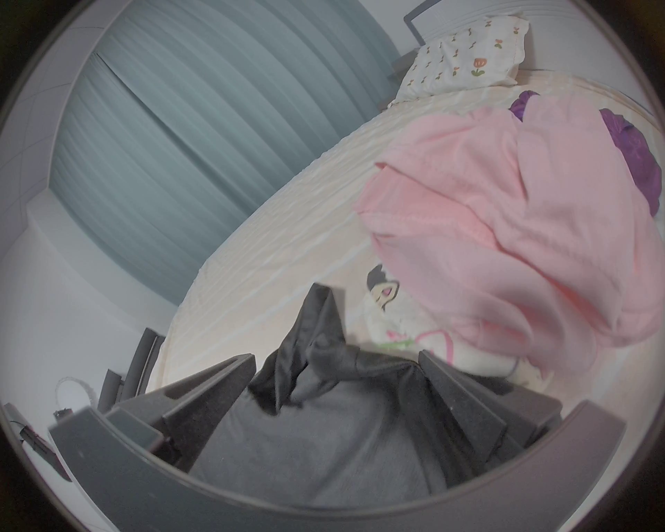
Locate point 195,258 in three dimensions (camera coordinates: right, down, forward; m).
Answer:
(-1.354, -0.077, 1.511)

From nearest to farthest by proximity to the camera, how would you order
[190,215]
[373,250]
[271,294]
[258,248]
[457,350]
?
[457,350] < [373,250] < [271,294] < [258,248] < [190,215]

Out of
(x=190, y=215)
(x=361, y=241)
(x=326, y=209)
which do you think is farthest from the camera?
(x=190, y=215)

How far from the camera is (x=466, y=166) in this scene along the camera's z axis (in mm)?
73

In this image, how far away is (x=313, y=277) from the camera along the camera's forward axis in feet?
0.77

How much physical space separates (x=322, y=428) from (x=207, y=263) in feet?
4.08

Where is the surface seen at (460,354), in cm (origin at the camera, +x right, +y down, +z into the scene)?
(5.7, 3.9, 6.4)

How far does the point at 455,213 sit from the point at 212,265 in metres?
1.08

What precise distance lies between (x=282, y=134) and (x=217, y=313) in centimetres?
118.0

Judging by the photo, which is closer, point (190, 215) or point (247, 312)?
point (247, 312)

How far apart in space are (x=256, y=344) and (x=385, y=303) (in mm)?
198

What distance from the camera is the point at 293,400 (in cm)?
12.8

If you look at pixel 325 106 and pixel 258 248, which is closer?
pixel 258 248

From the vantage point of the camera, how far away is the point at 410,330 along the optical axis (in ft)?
0.30

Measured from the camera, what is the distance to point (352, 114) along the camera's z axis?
98.4cm

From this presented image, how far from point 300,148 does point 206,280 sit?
1014 millimetres

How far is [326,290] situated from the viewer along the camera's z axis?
6.86 inches

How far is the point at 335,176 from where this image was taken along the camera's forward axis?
0.46 m

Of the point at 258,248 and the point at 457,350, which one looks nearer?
the point at 457,350

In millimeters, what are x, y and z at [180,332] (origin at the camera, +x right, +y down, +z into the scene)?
(-600, 261, 554)

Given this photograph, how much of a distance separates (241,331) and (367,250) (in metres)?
0.24

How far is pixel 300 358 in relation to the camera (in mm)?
146

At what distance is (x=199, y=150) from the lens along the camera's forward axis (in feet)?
3.12
